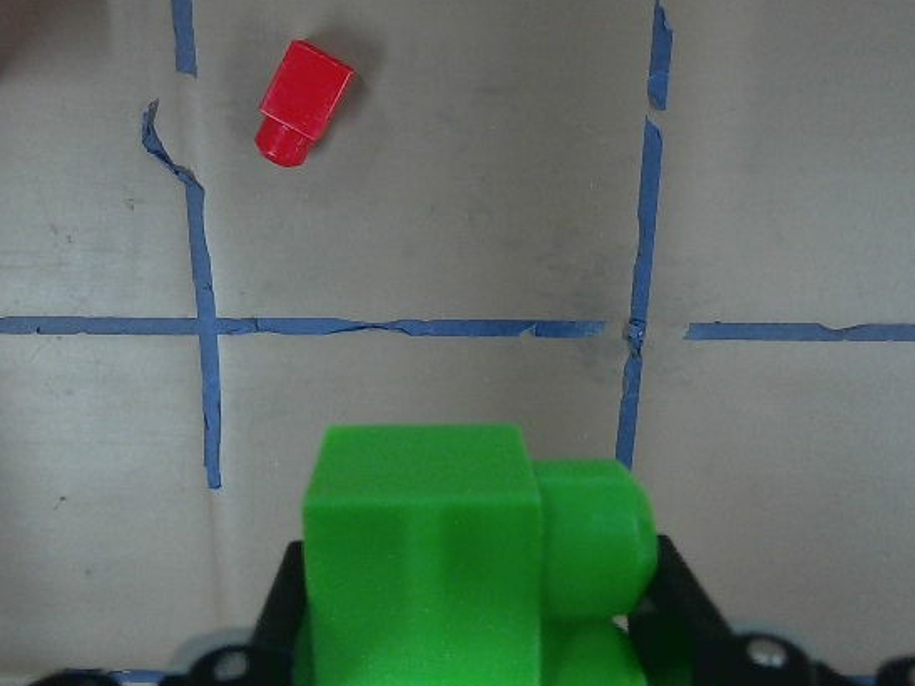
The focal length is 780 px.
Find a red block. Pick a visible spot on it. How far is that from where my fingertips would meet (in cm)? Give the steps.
Where the fingertips would meet: pixel (475, 576), depth ~ 16.0 cm
Red block: pixel (308, 86), depth ~ 36.2 cm
Forward = object depth - fingertip depth = 36.2 - 16.0 = 20.2 cm
Right of the fingertips ~ -6.3 cm
Down from the fingertips ~ -15.5 cm
Distance = sqrt(forward**2 + right**2 + down**2) = sqrt(20.2**2 + (-6.3)**2 + (-15.5)**2) = 26.2 cm
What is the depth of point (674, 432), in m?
0.448
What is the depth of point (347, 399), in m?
0.443
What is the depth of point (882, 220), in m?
0.412
